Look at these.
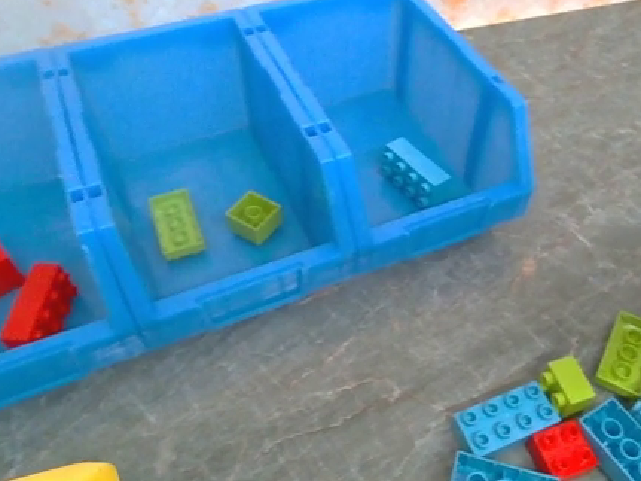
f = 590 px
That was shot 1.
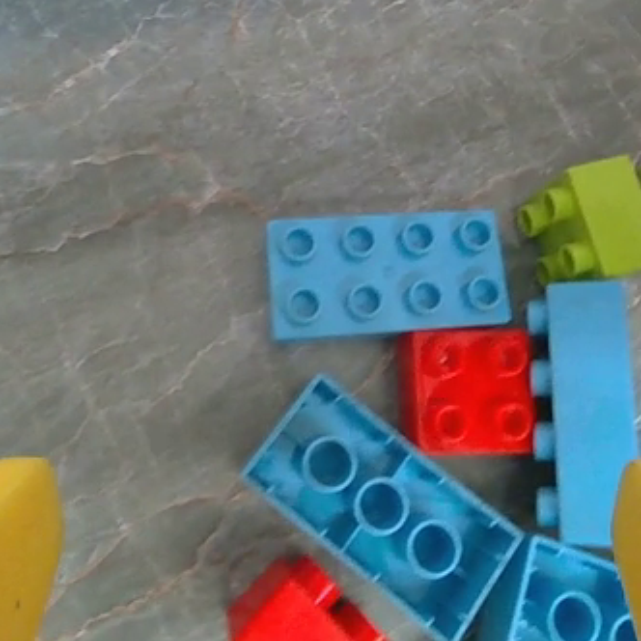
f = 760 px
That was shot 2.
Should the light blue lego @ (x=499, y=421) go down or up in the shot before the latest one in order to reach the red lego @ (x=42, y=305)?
Up.
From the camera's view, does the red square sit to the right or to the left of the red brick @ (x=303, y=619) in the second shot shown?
Right.
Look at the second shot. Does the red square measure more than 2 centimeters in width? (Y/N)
Y.
